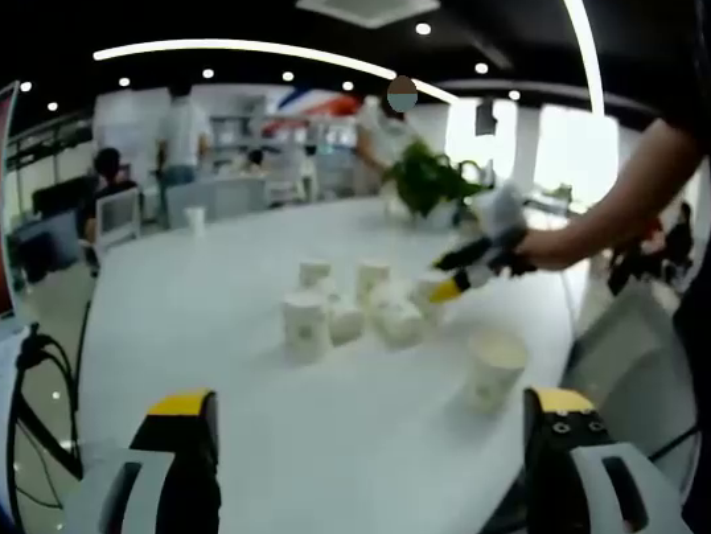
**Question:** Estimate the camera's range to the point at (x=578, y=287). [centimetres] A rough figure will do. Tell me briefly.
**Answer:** 58 cm from the camera.

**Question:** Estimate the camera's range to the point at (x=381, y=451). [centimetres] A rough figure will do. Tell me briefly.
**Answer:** 23 cm from the camera.

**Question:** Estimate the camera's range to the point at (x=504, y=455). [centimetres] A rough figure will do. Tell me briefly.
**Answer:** 21 cm from the camera.

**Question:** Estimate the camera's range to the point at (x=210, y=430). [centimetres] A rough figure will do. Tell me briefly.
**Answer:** 8 cm from the camera.

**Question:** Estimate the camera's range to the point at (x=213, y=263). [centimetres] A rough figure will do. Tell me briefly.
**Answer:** 65 cm from the camera.

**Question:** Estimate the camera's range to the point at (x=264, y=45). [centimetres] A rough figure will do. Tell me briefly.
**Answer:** 286 cm from the camera.

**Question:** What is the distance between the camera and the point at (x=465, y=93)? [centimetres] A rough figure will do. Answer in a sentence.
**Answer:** It's roughly 459 cm from the lens.

